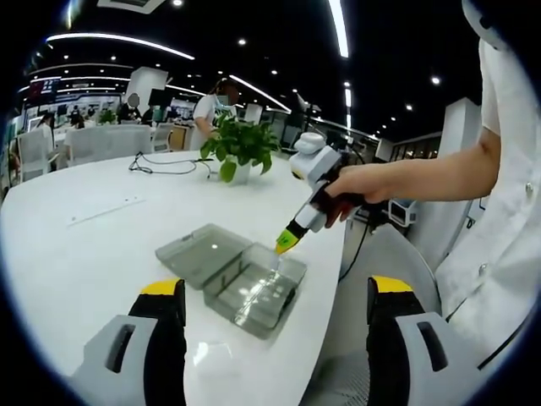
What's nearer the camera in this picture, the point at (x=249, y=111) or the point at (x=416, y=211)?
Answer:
the point at (x=416, y=211)
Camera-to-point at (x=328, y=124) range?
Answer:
5.19 m
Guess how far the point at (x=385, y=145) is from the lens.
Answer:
4.80 m
